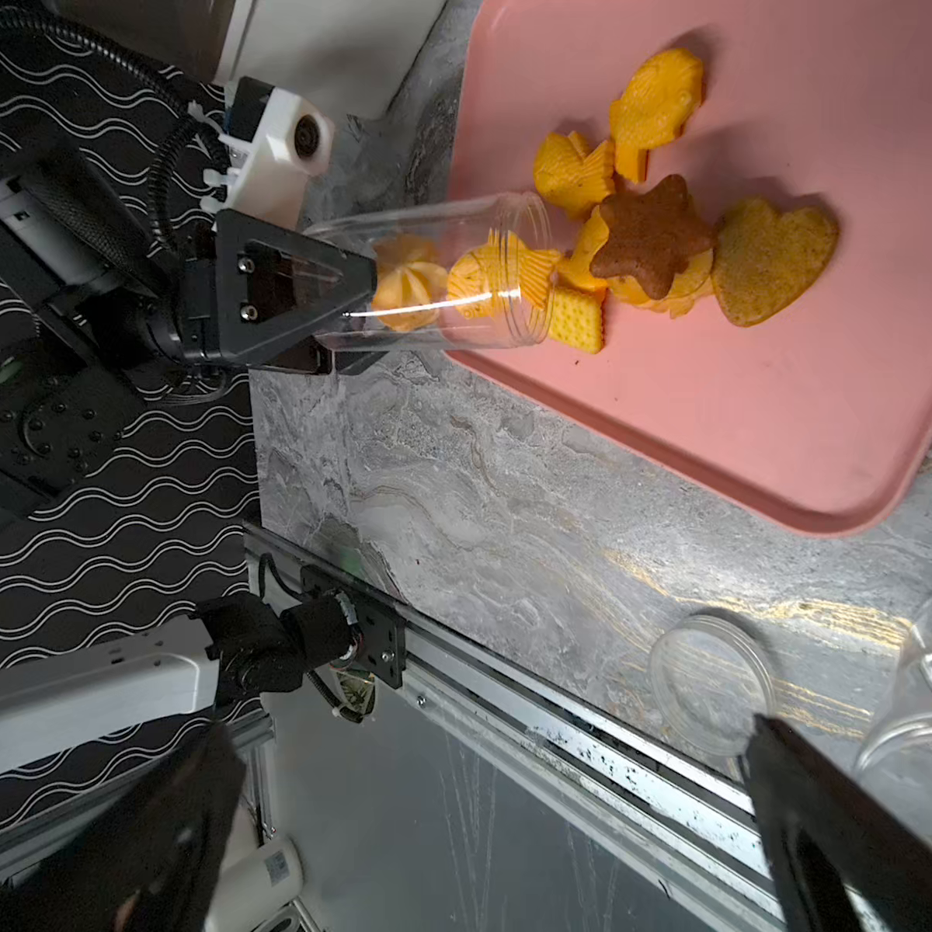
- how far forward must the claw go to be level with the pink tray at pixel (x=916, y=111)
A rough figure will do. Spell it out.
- Seventeen centimetres.
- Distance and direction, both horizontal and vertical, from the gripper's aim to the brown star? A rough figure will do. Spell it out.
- Right by seven centimetres, up by seven centimetres.
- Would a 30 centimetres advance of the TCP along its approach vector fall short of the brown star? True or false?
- False.
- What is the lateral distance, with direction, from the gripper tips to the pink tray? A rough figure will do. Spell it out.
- Right by sixteen centimetres.
